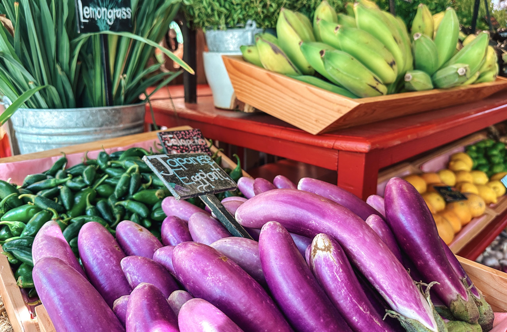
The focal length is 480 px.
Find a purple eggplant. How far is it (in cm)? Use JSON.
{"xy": [426, 247], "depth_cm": 55.4}
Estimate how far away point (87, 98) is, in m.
1.011
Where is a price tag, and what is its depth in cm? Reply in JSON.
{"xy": [184, 141], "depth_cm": 91.5}
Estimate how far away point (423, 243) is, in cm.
55.6
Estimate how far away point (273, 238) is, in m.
0.510
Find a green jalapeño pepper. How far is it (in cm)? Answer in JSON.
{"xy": [47, 184], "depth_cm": 81.6}
